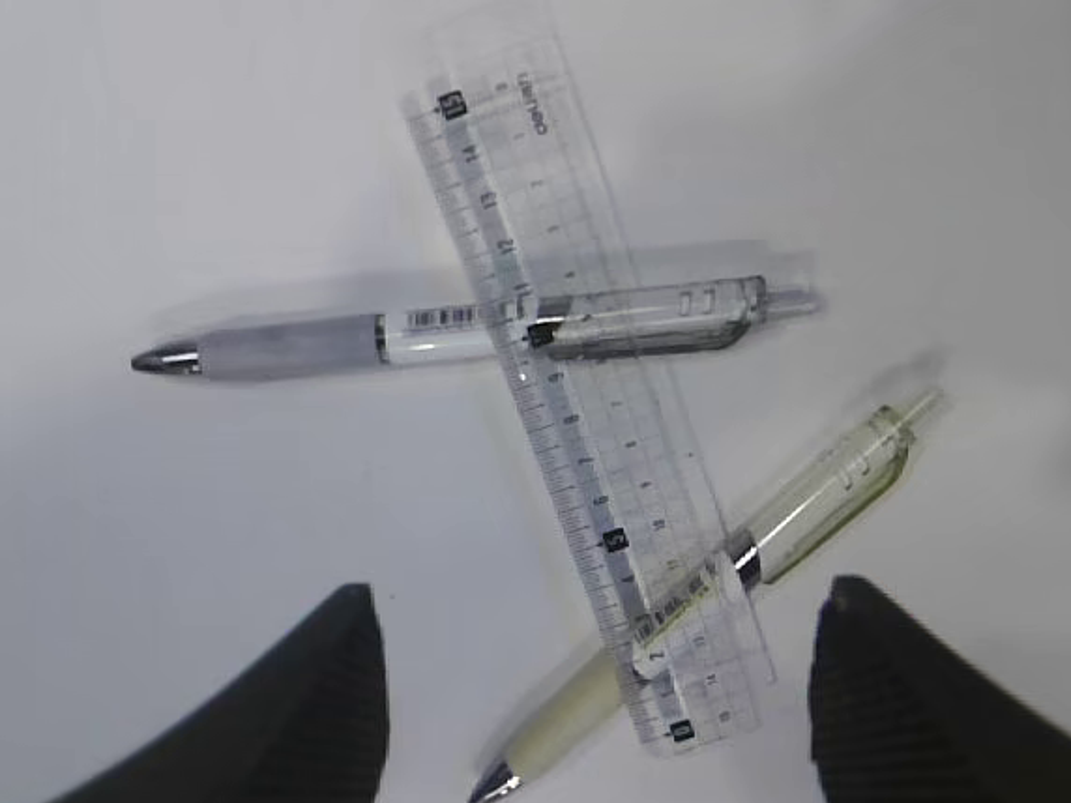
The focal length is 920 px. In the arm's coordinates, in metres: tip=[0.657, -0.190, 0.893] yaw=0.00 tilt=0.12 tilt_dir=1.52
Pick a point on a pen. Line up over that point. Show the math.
Pen: pixel (864, 463)
Going straight down, the gripper lands at: (583, 401)
Error right in the image ≈ 0.063 m
Error up in the image ≈ -0.012 m
Image right, in the arm's axes = (cos(yaw), sin(yaw)) = (cos(0.00), sin(0.00)) = (1.000, 0.000)
Image up, in the arm's axes = (-sin(yaw), cos(yaw)) = (0.000, 1.000)
Move = error right × image right + error up × image up = 0.063 × (1.000, 0.000) + (-0.012) × (0.000, 1.000) = (0.063, -0.012) m
Target = tip + move = (0.657, -0.190) + (0.063, -0.012) = (0.720, -0.202) m
Length of the move = √(0.063² + (-0.012)²) = 0.064 m
Lined up already (within 0.02 m)? 0.064 ≥ 0.02, so no
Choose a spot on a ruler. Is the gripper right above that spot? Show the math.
Ruler: pixel (497, 126)
Going straight down, the gripper lands at: (583, 401)
Error right in the image ≈ -0.018 m
Error up in the image ≈ 0.060 m
Image right, in the arm's axes = (cos(yaw), sin(yaw)) = (cos(0.00), sin(0.00)) = (1.000, 0.000)
Image up, in the arm's axes = (-sin(yaw), cos(yaw)) = (0.000, 1.000)
Move = error right × image right + error up × image up = -0.018 × (1.000, 0.000) + 0.060 × (0.000, 1.000) = (-0.018, 0.060) m
Target = tip + move = (0.657, -0.190) + (-0.018, 0.060) = (0.639, -0.130) m
Length of the move = √((-0.018)² + 0.060²) = 0.063 m
Lined up (within 0.02 m)? 0.063 ≥ 0.02, so no
